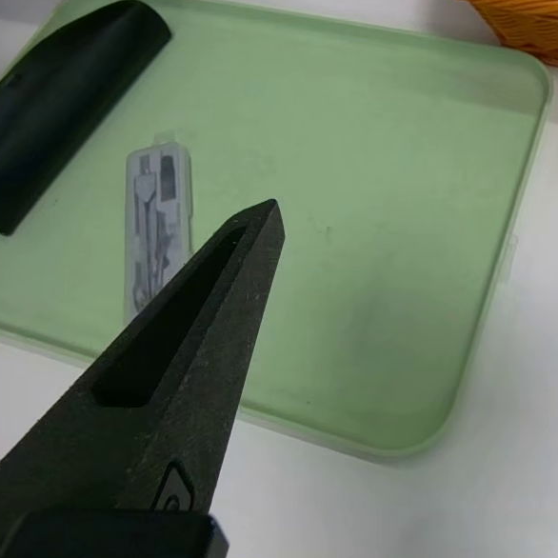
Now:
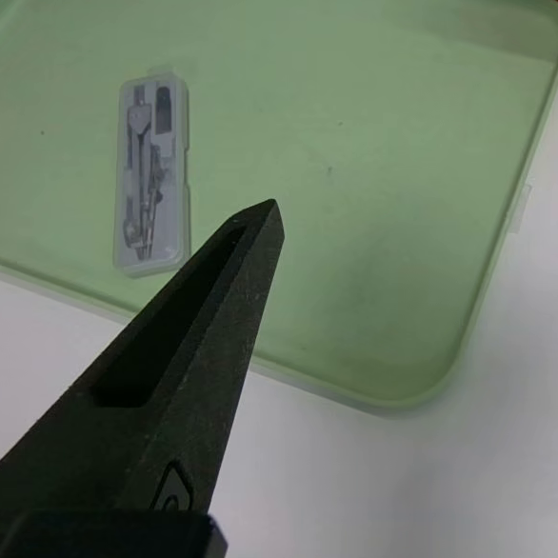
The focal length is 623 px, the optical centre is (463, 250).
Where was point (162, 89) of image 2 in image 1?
[166, 158]
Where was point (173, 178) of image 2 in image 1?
[179, 243]
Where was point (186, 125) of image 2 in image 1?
[189, 192]
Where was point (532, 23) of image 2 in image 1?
[514, 79]
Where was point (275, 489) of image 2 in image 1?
[285, 541]
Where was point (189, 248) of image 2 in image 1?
hidden
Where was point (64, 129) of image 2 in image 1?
[74, 199]
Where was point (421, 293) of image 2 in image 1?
[418, 344]
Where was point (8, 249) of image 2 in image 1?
[23, 317]
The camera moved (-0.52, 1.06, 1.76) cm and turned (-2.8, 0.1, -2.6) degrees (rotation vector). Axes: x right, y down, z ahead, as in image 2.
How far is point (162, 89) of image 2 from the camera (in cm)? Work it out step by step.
Same point in image 1: (166, 158)
Lens distortion: small
Without the rotation = (166, 158) rotated by (2.8, -0.1, 2.6) degrees = (167, 113)
Disparity in y = 113 - 89 = 24 px
Pixels from centre = 113 - 250 = -137 px
Depth = (focal length * move down - pixels from centre * move ahead) / disparity = (623 * 1.06 - (-137) * 1.76) / 24 = (660.38 - (-241.12)) / 24 = 901.5 / 24 = 37.6 cm
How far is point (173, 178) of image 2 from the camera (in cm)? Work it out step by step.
Same point in image 1: (179, 243)
Lens distortion: small
Without the rotation = (179, 243) rotated by (2.8, -0.1, 2.6) degrees = (178, 200)
Disparity in y = 200 - 178 = 22 px
Pixels from centre = 200 - 250 = -50 px
Depth = (focal length * move down - pixels from centre * move ahead) / disparity = (623 * 1.06 - (-50) * 1.76) / 22 = (660.38 - (-88)) / 22 = 748.38 / 22 = 34.0 cm
